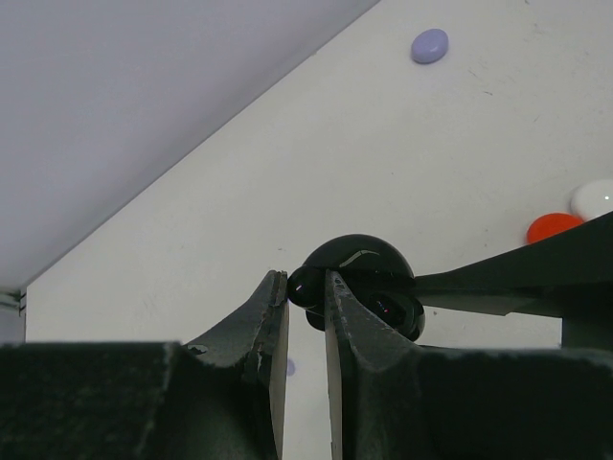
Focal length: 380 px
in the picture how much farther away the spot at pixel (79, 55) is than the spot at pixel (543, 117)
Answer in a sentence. The offset in depth of the spot at pixel (79, 55) relative to the spot at pixel (543, 117) is 3.9 inches.
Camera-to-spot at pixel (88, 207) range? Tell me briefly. The spot at pixel (88, 207) sits 26.7 inches from the camera.
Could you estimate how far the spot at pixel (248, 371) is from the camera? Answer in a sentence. Looking through the camera, the spot at pixel (248, 371) is about 2.5 inches away.
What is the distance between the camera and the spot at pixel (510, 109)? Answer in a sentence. The distance between the camera and the spot at pixel (510, 109) comes out to 16.9 inches.
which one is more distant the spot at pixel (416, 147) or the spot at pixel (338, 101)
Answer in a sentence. Comparing the spot at pixel (338, 101) and the spot at pixel (416, 147), the more distant object is the spot at pixel (338, 101).
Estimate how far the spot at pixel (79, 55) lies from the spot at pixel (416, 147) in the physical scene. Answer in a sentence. The distance from the spot at pixel (416, 147) to the spot at pixel (79, 55) is 18.5 inches.
